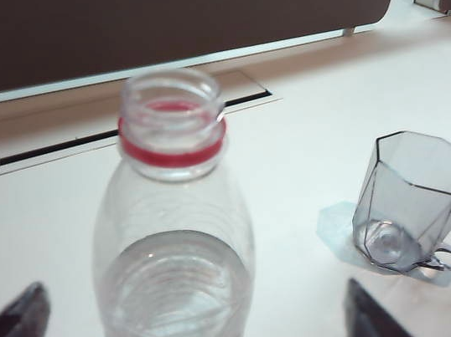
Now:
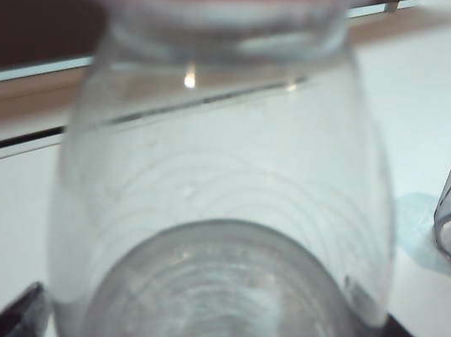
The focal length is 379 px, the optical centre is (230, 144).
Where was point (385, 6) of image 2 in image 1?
[342, 31]
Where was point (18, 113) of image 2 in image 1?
[16, 133]
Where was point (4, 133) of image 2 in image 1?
[6, 151]
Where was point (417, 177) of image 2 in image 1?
[348, 189]
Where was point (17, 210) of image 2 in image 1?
[21, 218]
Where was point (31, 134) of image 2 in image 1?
[28, 152]
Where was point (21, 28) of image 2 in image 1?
[17, 58]
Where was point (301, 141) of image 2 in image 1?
[257, 159]
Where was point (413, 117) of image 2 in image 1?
[353, 137]
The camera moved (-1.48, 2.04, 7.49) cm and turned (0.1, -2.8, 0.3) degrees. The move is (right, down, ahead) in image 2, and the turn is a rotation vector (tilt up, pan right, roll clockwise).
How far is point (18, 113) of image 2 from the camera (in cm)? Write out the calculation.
Same point in image 1: (16, 133)
Lens distortion: small
Corrected for the turn = (16, 133) rotated by (-0.1, 2.8, -0.3) degrees = (40, 135)
Shift in x = 40 - 18 = 22 px
Pixels from centre = 40 - 230 = -190 px
Depth = (focal length * move right - pixels from centre * move ahead) / shift = (379 * (-1.48) - (-190) * 7.49) / 22 = (-560.92 - (-1423.1)) / 22 = 862.18 / 22 = 39.2 cm
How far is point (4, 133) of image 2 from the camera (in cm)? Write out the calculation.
Same point in image 1: (6, 151)
Lens distortion: small
Corrected for the turn = (6, 151) rotated by (-0.1, 2.8, -0.3) degrees = (30, 153)
Shift in x = 30 - 4 = 26 px
Pixels from centre = 30 - 230 = -200 px
Depth = (focal length * move right - pixels from centre * move ahead) / shift = (379 * (-1.48) - (-200) * 7.49) / 26 = (-560.92 - (-1498)) / 26 = 937.08 / 26 = 36.0 cm
